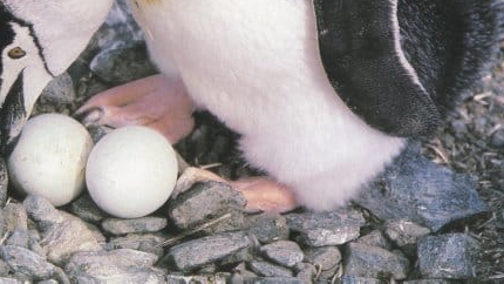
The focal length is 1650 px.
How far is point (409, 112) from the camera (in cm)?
107.2
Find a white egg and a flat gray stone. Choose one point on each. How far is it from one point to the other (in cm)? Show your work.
White egg: at (131, 171), depth ≈ 105.2 cm
Flat gray stone: at (422, 194), depth ≈ 111.8 cm
Difference across the image ≈ 19.5 cm
Depth difference = 111.8 - 105.2 = 6.6 cm
Straight-line distance = √(difference across the image² + depth difference²) = √(19.5² + 6.6²) = 20.6 cm
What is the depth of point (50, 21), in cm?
106.7
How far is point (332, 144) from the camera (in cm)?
110.4
